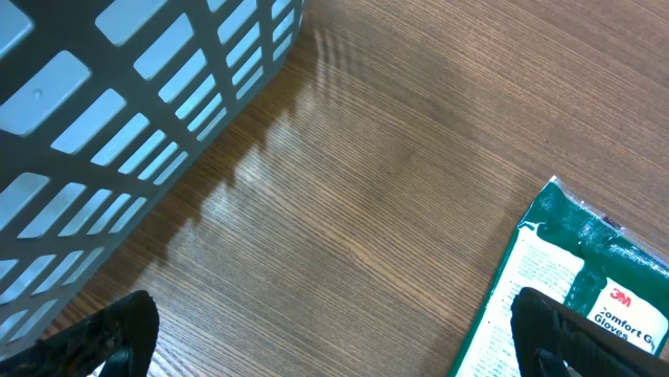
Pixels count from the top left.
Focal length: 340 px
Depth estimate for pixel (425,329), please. 0.250 meters
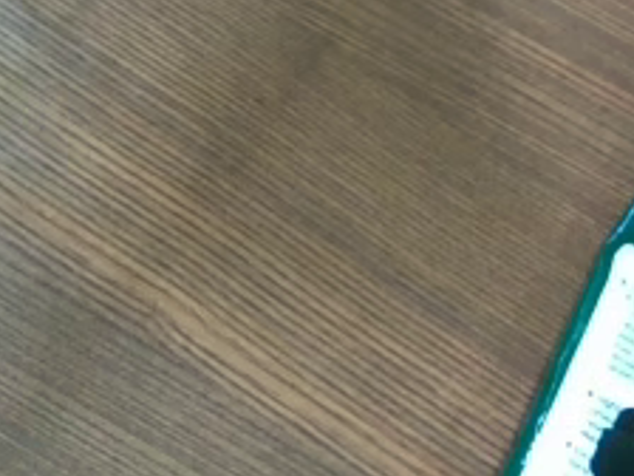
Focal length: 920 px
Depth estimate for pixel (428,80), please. 0.286 meters
